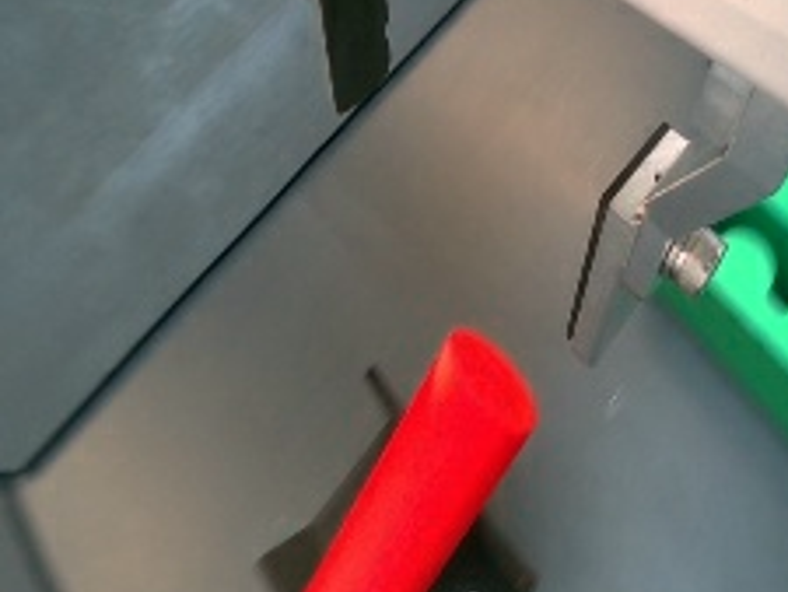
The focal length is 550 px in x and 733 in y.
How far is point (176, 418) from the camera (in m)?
0.387
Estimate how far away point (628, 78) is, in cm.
43.1
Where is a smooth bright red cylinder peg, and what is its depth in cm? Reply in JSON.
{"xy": [471, 415], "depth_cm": 23.0}
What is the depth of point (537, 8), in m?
0.466
